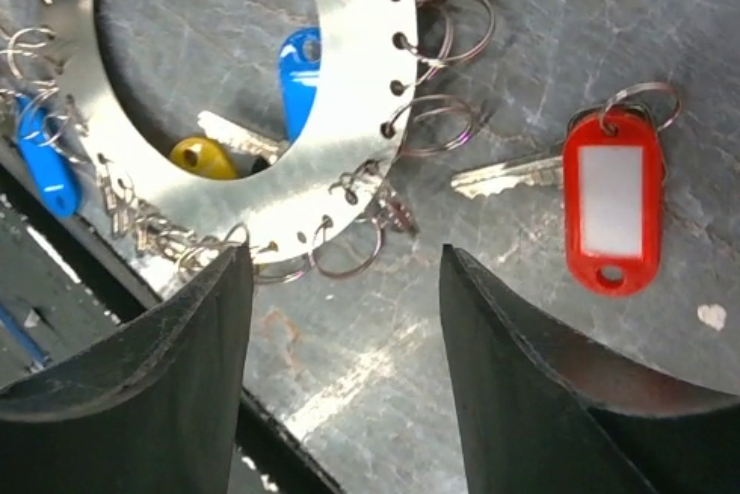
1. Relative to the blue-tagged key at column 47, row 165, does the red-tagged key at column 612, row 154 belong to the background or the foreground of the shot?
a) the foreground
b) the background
a
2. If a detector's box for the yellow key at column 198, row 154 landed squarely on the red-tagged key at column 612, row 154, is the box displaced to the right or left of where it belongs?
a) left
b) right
b
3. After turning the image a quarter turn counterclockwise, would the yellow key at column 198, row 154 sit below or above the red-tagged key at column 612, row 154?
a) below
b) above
a
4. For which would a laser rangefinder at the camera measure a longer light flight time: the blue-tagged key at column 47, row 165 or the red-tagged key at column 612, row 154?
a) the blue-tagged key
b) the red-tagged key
a
